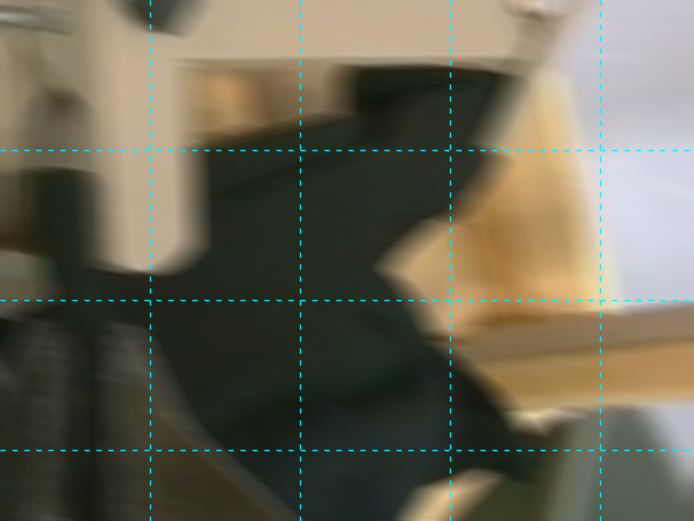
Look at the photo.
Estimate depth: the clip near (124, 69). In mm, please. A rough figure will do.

About 144 mm.

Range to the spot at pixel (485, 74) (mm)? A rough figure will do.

Roughly 329 mm.

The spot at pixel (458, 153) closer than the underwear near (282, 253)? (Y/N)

N

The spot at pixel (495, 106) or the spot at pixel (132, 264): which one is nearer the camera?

The spot at pixel (132, 264) is in front.

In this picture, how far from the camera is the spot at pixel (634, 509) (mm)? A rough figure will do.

Roughly 485 mm.

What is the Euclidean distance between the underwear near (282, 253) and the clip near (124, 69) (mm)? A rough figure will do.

Looks like 67 mm.

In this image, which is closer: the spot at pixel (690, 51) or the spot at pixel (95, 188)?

The spot at pixel (95, 188), by the look of it.

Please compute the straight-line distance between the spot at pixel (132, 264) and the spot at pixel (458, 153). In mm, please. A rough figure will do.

Close to 186 mm.

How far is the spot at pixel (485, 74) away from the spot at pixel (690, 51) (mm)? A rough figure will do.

Roughly 268 mm.

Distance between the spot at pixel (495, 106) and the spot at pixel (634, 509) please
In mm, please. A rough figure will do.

About 216 mm apart.

